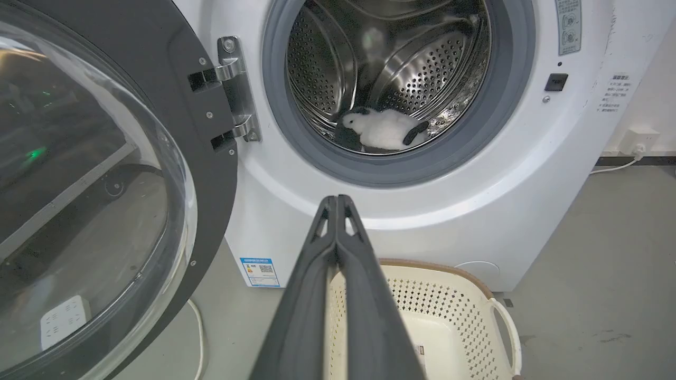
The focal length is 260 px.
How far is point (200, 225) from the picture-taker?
32.7 centimetres

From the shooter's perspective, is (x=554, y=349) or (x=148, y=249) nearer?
(x=148, y=249)

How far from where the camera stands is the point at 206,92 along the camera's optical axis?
0.948 ft

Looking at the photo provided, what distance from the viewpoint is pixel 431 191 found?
431mm

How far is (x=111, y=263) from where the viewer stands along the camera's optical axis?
28.0 centimetres

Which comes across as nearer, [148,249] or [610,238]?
[148,249]

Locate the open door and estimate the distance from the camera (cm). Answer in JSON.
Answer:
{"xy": [95, 174], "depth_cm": 23.6}

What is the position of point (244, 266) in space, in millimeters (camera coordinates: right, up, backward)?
(-196, -183, -560)

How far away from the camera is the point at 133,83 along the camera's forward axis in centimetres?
22.9

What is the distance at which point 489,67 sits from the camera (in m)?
0.348

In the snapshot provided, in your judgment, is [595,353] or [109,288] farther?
[595,353]

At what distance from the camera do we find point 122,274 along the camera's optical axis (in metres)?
0.284

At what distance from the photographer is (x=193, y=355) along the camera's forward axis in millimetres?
521

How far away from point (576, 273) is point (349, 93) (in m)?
0.742

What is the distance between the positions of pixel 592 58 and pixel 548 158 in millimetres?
133

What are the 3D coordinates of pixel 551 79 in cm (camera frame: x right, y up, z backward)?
(27.6, 13.0, -31.4)

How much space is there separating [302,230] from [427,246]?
0.236 metres

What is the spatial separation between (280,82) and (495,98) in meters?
0.291
